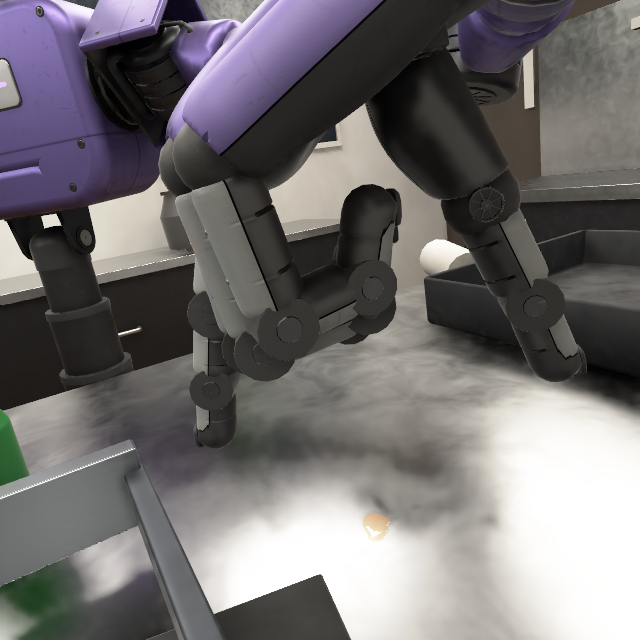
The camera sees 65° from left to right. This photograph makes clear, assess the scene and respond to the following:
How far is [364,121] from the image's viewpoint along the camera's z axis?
2962 millimetres

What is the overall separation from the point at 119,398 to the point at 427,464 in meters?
0.415

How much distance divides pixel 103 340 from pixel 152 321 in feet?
3.008

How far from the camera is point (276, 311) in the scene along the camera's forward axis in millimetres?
177

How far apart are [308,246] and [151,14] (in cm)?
154.8

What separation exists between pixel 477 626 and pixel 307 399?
31.4cm

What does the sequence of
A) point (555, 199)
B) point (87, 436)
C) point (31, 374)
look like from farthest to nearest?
point (555, 199), point (31, 374), point (87, 436)

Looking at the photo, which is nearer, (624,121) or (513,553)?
(513,553)

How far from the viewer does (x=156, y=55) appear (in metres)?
0.756

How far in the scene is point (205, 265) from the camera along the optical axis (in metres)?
0.201

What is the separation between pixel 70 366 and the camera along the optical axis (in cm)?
105.4

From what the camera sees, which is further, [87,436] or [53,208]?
[53,208]

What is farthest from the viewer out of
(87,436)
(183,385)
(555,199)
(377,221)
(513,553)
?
(555,199)

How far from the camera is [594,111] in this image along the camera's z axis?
226.3cm

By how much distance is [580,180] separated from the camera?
203.0 cm

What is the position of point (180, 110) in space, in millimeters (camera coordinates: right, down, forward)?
(-51, -77, 183)

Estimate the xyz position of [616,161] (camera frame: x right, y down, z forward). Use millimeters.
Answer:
(1335, -713, 2238)

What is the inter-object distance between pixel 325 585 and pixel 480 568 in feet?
0.300

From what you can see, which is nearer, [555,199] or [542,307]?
[542,307]

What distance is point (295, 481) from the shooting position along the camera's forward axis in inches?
15.86

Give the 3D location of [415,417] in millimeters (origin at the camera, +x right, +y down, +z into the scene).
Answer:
(91, 93, 473)

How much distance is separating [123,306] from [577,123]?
2194 mm

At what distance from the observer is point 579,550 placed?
0.293 metres
